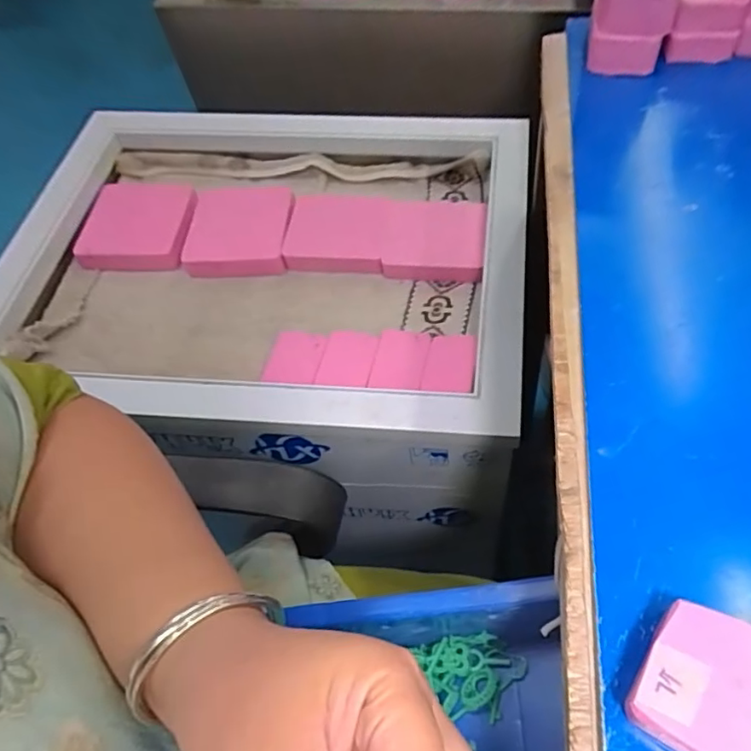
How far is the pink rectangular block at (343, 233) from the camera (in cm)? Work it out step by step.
Endpoints: (285, 233), (384, 233)
Physical size: about 10.3 cm
Size in pixels = 384 - 285 = 99 px
Focal length: about 560 px
Depth = focal length * physical size / size in pixels = 560 * 10.3 / 99 = 58.3 cm
